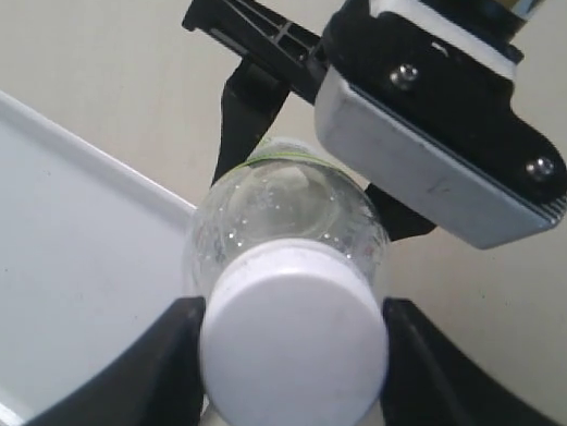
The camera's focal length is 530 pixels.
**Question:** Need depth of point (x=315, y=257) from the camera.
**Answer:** 10.4 cm

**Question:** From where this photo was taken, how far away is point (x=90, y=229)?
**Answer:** 36.1 cm

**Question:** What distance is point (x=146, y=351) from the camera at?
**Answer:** 8.8 cm

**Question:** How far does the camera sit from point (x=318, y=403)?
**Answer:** 10.0 cm

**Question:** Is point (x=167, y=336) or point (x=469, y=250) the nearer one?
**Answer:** point (x=167, y=336)

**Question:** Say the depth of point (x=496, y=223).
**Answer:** 15.2 cm

